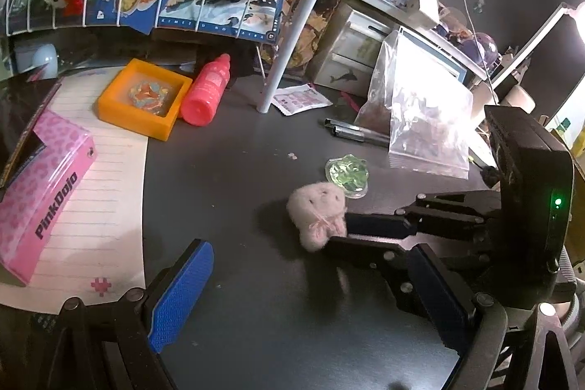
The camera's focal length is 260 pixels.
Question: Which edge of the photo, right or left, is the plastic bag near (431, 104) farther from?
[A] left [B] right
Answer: [A] left

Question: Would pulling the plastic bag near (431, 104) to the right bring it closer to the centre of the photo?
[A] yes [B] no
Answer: [B] no

